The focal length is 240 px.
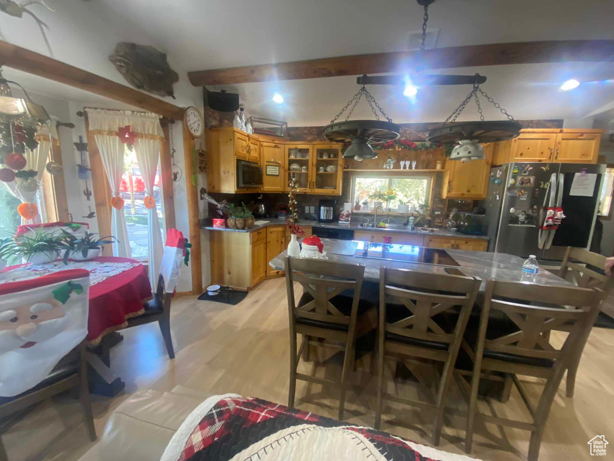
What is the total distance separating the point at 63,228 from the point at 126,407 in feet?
7.03

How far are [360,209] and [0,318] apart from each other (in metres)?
4.16

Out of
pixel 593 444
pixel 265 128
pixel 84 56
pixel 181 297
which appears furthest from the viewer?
pixel 265 128

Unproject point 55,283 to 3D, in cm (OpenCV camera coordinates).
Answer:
(-122, 25, 116)

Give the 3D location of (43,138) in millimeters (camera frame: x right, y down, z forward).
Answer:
(-2568, -897, 2334)

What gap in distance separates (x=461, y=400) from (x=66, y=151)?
14.5 ft

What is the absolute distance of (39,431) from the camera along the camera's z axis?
147 centimetres

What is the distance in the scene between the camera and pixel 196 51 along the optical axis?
2.40 m

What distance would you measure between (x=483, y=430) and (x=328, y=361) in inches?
44.5

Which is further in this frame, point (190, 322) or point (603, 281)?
point (190, 322)

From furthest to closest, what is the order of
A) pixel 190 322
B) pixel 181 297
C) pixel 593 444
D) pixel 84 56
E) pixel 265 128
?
pixel 265 128 → pixel 181 297 → pixel 190 322 → pixel 84 56 → pixel 593 444

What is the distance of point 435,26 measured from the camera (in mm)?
1853

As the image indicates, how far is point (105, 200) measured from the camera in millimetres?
2887

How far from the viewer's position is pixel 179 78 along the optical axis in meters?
2.73

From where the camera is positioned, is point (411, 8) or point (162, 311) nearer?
point (411, 8)

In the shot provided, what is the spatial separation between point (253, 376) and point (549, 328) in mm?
1933

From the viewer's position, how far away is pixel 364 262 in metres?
1.94

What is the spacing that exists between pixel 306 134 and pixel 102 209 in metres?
3.28

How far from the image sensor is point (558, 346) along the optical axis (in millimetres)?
2422

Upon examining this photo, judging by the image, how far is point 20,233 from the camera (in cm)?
196

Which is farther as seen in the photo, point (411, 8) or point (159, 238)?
point (159, 238)

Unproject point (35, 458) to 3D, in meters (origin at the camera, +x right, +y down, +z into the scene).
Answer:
(-1.50, 1.26, 1.33)

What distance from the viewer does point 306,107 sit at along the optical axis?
137 inches
